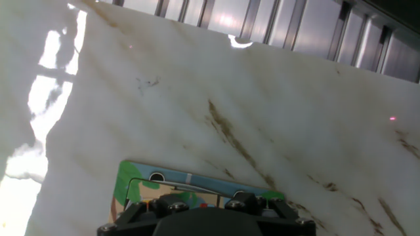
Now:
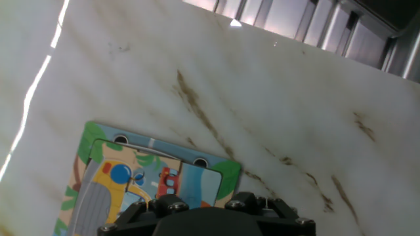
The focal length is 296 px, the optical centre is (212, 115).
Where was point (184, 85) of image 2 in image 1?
[217, 115]
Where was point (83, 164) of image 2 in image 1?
[121, 205]
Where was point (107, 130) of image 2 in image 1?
[143, 168]
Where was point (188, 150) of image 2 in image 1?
[226, 183]
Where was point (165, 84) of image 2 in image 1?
[197, 116]
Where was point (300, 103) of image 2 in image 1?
[340, 124]
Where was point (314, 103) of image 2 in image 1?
[354, 123]
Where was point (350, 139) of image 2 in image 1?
[395, 159]
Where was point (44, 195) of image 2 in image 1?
out of view
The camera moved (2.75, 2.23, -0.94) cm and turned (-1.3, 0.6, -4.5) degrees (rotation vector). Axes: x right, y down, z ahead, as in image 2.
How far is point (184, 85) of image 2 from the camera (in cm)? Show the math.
Same point in image 1: (217, 115)
Lens distortion: small
Without the rotation = (217, 115) rotated by (1.3, -0.6, 4.5) degrees = (214, 109)
Parallax in x = 214 − 184 = 30 px
Pixels from centre = 214 − 212 = 2 px
Depth = (focal length × move right − pixels from centre × move ahead) ÷ parallax = (296 × 2.75 − 2 × (-0.94)) ÷ 30 = (814 − (-1.88)) ÷ 30 = 815.88 ÷ 30 = 27.2 cm
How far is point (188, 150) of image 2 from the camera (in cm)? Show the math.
Same point in image 1: (226, 183)
Lens distortion: small
Without the rotation = (226, 183) rotated by (1.3, -0.6, 4.5) degrees = (218, 177)
Parallax in x = 218 − 188 = 30 px
Pixels from centre = 218 − 212 = 6 px
Depth = (focal length × move right − pixels from centre × move ahead) ÷ parallax = (296 × 2.75 − 6 × (-0.94)) ÷ 30 = (814 − (-5.64)) ÷ 30 = 819.64 ÷ 30 = 27.3 cm
